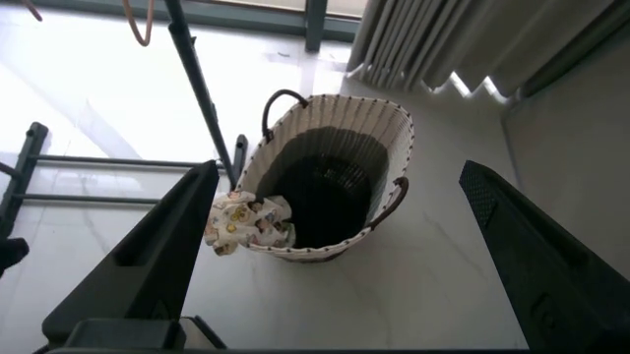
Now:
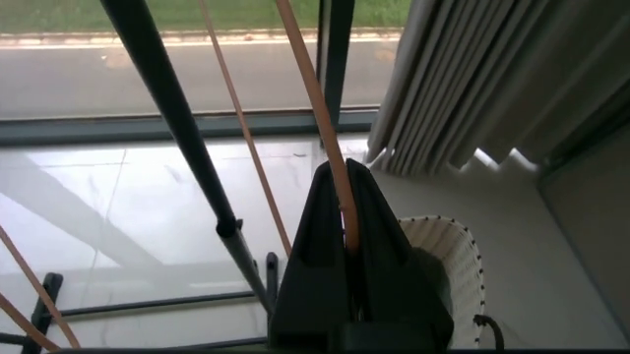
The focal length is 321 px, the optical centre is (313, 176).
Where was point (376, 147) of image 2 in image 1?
[356, 55]
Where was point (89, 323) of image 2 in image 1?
[71, 169]
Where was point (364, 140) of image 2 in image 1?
[348, 50]
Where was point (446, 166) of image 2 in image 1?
[420, 84]
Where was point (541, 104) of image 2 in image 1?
[518, 29]
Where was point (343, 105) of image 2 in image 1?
[330, 11]
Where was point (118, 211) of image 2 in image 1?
[104, 79]
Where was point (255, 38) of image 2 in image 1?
out of view
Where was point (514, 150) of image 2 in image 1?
[487, 79]
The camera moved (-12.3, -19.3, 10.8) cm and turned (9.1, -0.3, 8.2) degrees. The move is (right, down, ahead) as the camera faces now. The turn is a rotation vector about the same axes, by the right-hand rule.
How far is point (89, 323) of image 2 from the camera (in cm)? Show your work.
Match in image 1: (71, 169)
Lens distortion: small
Corrected for the turn = (71, 169) rotated by (-9.1, 0.3, -8.2) degrees = (75, 255)
Shift in y = 255 − 323 = -68 px
Pixels from centre = 255 − 176 = 79 px
Depth = (focal length × move down − pixels from centre × move ahead) / shift = (321 × (-19.3) − 79 × 10.8) / (-68) = (-6195.3 − 853.2) / (-68) = -7048.5 / (-68) = 103.7 cm
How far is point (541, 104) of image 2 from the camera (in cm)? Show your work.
Match in image 1: (518, 29)
Lens distortion: small
Corrected for the turn = (518, 29) rotated by (-9.1, 0.3, -8.2) degrees = (489, 61)
Shift in x = 489 − 541 = -52 px
Pixels from centre = 489 − 313 = 176 px
Depth = (focal length × move right − pixels from centre × move ahead) / shift = (321 × (-12.3) − 176 × 10.8) / (-52) = (-3948.3 − 1900.8) / (-52) = -5849.1 / (-52) = 112.5 cm
